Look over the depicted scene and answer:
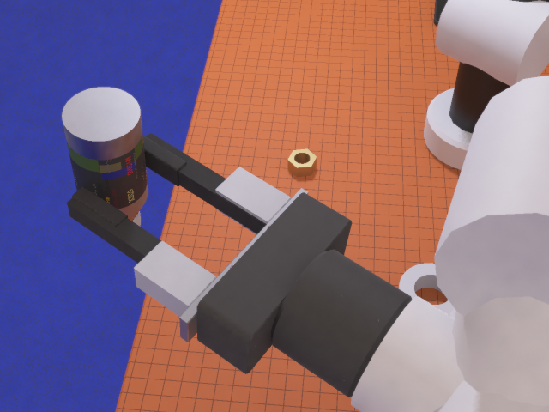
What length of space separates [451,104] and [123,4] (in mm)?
1808

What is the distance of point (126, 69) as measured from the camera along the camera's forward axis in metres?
2.143

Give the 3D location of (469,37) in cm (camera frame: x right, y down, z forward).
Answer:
(17.5, -15.1, 67.9)

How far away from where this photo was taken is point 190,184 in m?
0.458

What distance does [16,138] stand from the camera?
6.397 feet

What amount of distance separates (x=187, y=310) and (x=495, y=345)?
154 millimetres

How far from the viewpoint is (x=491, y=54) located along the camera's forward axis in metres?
0.672

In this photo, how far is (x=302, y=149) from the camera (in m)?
0.774

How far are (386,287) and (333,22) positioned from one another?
2.041ft

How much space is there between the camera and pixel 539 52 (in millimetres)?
678

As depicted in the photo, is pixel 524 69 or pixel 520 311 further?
pixel 524 69

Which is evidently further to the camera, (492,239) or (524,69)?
(524,69)

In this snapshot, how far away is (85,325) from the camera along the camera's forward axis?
1.558 metres

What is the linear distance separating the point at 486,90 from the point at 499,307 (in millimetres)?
418

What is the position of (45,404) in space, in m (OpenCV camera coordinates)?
(-0.435, 0.378, 1.438)

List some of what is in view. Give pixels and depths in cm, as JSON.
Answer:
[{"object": "bottle", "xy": [107, 147], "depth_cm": 41.3}]

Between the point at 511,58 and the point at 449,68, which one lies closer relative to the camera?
the point at 511,58

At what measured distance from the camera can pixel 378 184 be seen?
0.759 meters
